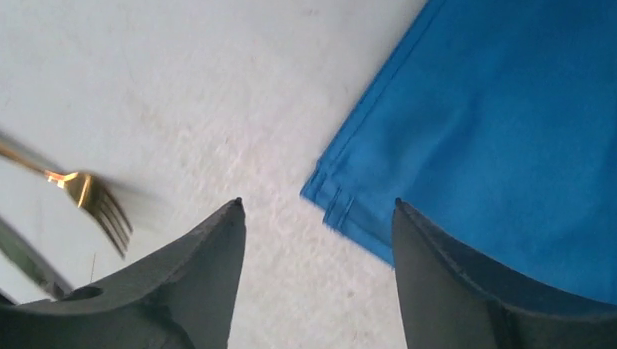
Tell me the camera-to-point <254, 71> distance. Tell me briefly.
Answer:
The distance between the lens and point <254, 71> is 0.204 meters.
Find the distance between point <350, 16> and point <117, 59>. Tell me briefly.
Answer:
distance from point <350, 16> to point <117, 59> is roughly 0.119 meters
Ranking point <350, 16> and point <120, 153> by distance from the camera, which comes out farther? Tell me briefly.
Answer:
Checking point <350, 16> against point <120, 153>, the farther from the camera turns out to be point <120, 153>.
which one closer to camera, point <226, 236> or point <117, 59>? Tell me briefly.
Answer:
Between point <226, 236> and point <117, 59>, the one more in the foreground is point <226, 236>.
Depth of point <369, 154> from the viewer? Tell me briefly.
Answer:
In camera coordinates, point <369, 154> has a depth of 0.201 meters.
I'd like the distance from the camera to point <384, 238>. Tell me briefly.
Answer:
The depth of point <384, 238> is 0.215 meters.
